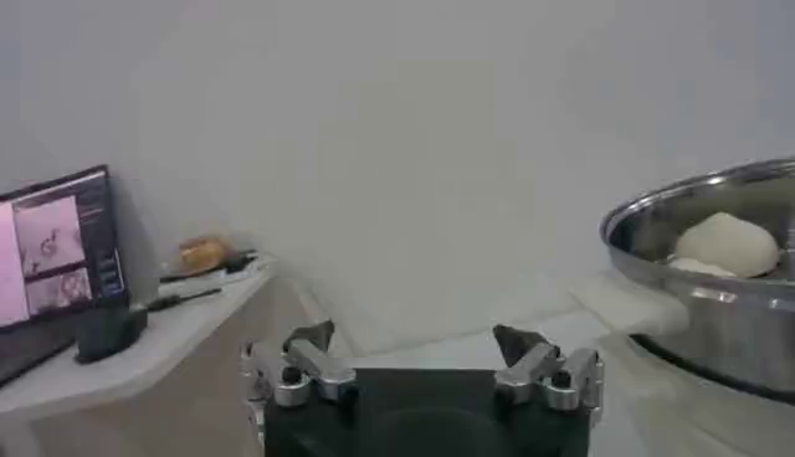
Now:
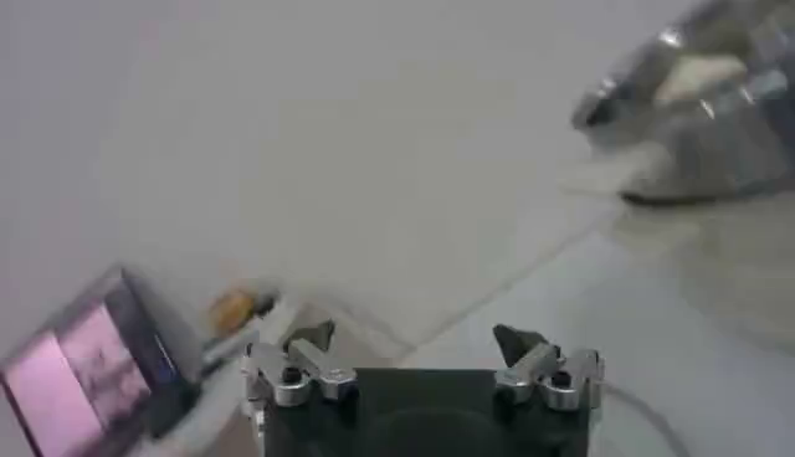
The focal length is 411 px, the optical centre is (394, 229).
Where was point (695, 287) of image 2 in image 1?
[646, 421]
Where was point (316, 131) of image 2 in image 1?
[350, 116]
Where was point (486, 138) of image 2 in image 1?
[506, 189]
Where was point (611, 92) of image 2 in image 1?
[644, 210]
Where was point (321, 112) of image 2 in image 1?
[362, 100]
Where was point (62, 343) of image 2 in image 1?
[17, 218]
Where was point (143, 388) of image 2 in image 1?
[85, 294]
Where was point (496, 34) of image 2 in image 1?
[556, 97]
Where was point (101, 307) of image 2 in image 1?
[71, 197]
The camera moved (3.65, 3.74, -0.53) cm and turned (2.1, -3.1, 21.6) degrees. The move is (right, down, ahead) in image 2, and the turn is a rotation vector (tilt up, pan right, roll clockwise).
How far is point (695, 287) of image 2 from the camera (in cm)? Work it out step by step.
Match in image 1: (646, 421)
Lens distortion: small
Corrected for the turn = (646, 421) rotated by (-2.1, 3.1, -21.6) degrees = (741, 330)
Shift in x = 741 − 695 = 46 px
Pixels from centre = 741 − 394 = 347 px
Depth = (focal length × move right − pixels from centre × move ahead) ÷ shift = (411 × 3.65 − 347 × (-0.53)) ÷ 46 = (1500.15 − (-183.91)) ÷ 46 = 1684.06 ÷ 46 = 36.6 cm
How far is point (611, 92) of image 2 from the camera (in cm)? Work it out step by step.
Match in image 1: (644, 210)
Lens distortion: small
Corrected for the turn = (644, 210) rotated by (-2.1, 3.1, -21.6) degrees = (651, 127)
Shift in x = 651 − 611 = 40 px
Pixels from centre = 651 − 394 = 257 px
Depth = (focal length × move right − pixels from centre × move ahead) ÷ shift = (411 × 3.65 − 257 × (-0.53)) ÷ 40 = (1500.15 − (-136.21)) ÷ 40 = 1636.36 ÷ 40 = 40.9 cm
